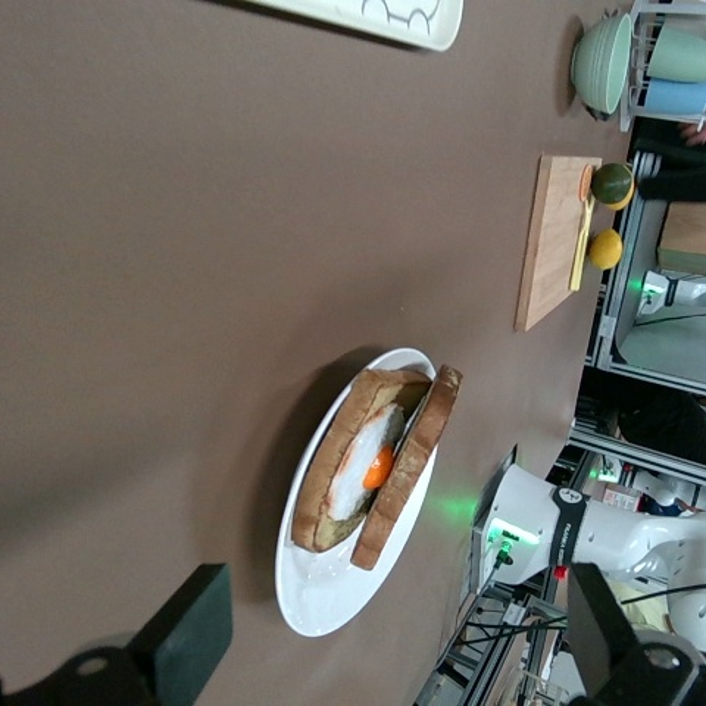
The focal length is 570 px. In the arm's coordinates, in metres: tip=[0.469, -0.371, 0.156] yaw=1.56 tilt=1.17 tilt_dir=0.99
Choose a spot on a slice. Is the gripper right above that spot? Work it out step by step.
Slice: at (411, 471)
Spot straight below the gripper: (49, 419)
Error right in the picture ≈ 0.146 m
Error up in the picture ≈ -0.130 m
Picture right, in the arm's axes = (cos(yaw), sin(yaw)) = (cos(1.56), sin(1.56)) = (0.011, 1.000)
Picture up, in the arm's axes = (-sin(yaw), cos(yaw)) = (-1.000, 0.011)
Move = error right × picture right + error up × picture up = 0.146 × (0.011, 1.000) + (-0.130) × (-1.000, 0.011) = (0.132, 0.145) m
Goal = tip + move = (0.469, -0.371) + (0.132, 0.145) = (0.601, -0.226) m
Length of the move = √(0.132² + 0.145²) = 0.196 m
Lined up (within 0.02 m)? 0.196 ≥ 0.02, so no
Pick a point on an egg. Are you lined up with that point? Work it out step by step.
Egg: at (377, 468)
Spot straight below the gripper: (49, 419)
Error right in the picture ≈ 0.144 m
Error up in the picture ≈ -0.136 m
Picture right, in the arm's axes = (cos(yaw), sin(yaw)) = (cos(1.56), sin(1.56)) = (0.011, 1.000)
Picture up, in the arm's axes = (-sin(yaw), cos(yaw)) = (-1.000, 0.011)
Move = error right × picture right + error up × picture up = 0.144 × (0.011, 1.000) + (-0.136) × (-1.000, 0.011) = (0.138, 0.143) m
Goal = tip + move = (0.469, -0.371) + (0.138, 0.143) = (0.607, -0.228) m
Length of the move = √(0.138² + 0.143²) = 0.199 m
Lined up (within 0.02 m)? 0.199 ≥ 0.02, so no
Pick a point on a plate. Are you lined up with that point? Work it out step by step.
Plate: at (316, 596)
Spot straight below the gripper: (49, 419)
Error right in the picture ≈ 0.094 m
Error up in the picture ≈ -0.236 m
Picture right, in the arm's axes = (cos(yaw), sin(yaw)) = (cos(1.56), sin(1.56)) = (0.011, 1.000)
Picture up, in the arm's axes = (-sin(yaw), cos(yaw)) = (-1.000, 0.011)
Move = error right × picture right + error up × picture up = 0.094 × (0.011, 1.000) + (-0.236) × (-1.000, 0.011) = (0.237, 0.091) m
Goal = tip + move = (0.469, -0.371) + (0.237, 0.091) = (0.706, -0.280) m
Length of the move = √(0.237² + 0.091²) = 0.254 m
Lined up (within 0.02 m)? 0.254 ≥ 0.02, so no
